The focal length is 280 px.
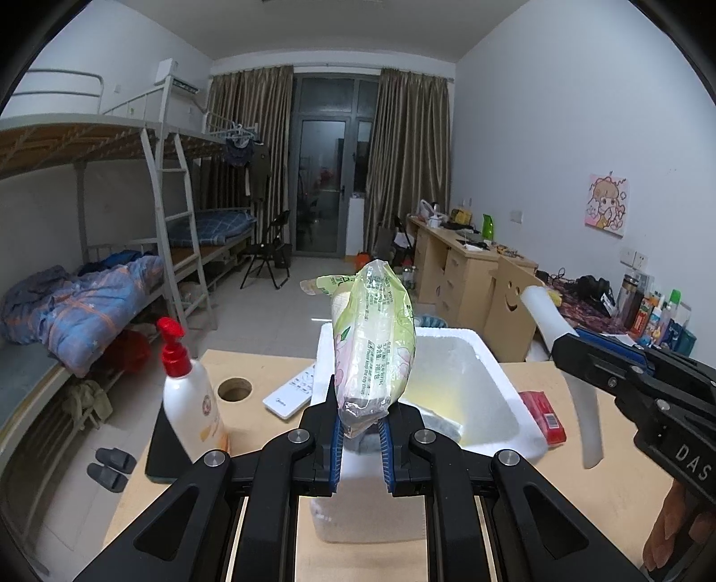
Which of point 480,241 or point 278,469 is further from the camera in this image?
point 480,241

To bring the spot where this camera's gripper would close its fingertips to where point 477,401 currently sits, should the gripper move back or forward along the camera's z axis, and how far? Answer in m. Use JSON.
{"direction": "forward", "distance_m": 0.114}

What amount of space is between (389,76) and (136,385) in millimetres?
4098

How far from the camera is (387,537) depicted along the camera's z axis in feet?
0.659

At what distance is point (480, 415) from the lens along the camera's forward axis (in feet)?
0.769

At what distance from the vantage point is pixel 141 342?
1.259 meters

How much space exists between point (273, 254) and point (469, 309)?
2093mm

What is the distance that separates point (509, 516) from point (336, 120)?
392.8cm

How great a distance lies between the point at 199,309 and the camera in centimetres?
211.6

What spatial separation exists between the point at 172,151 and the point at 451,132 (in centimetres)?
331.4

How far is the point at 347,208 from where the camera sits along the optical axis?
11.423 feet

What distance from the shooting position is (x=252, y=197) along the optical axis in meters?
2.871

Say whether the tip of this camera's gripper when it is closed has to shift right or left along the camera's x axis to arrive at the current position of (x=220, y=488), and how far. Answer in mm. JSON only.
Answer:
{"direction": "left", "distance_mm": 37}

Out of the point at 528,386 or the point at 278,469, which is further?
the point at 528,386

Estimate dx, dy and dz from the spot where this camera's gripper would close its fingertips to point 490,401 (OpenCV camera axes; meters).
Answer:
(0.119, 0.047, 0.091)

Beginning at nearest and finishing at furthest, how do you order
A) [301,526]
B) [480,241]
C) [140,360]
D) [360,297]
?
[360,297] < [301,526] < [140,360] < [480,241]

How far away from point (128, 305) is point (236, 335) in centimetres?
95.1

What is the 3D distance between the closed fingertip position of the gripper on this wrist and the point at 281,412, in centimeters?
26.6

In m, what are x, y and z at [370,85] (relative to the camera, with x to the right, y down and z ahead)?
(0.149, -3.017, 2.762)

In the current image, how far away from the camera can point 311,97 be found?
2819mm

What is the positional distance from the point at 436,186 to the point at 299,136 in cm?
192.9

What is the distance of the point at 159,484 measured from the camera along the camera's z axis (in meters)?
0.218

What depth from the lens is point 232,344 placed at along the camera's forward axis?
174.3cm

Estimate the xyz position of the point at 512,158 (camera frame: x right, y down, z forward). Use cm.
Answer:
(126.2, -126.5, 175.6)

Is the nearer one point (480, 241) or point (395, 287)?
point (395, 287)

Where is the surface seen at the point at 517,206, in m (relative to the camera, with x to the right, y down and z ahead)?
(1.231, -0.819, 1.781)

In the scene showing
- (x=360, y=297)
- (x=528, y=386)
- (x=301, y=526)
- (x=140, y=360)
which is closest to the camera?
(x=360, y=297)
